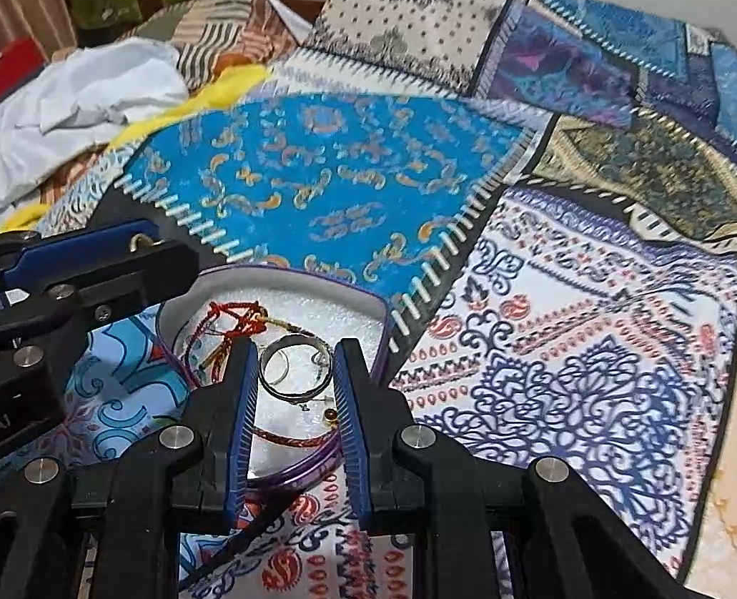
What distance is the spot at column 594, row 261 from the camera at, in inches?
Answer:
8.9 inches
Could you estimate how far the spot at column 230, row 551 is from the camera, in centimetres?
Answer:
14.7 centimetres
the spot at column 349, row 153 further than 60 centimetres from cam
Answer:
no
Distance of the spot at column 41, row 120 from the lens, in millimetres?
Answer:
508 millimetres
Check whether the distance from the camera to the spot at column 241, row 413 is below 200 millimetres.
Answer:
yes
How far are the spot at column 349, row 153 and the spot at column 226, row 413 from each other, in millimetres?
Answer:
226 millimetres
